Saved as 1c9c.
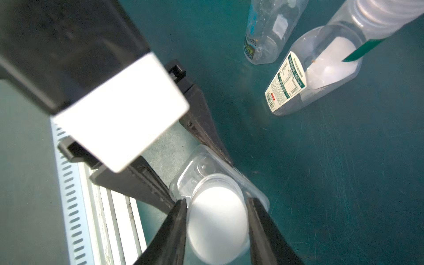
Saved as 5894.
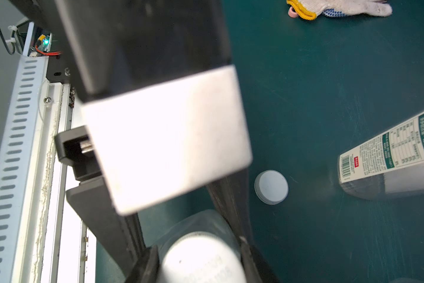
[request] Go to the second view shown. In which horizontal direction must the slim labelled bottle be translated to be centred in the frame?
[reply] left
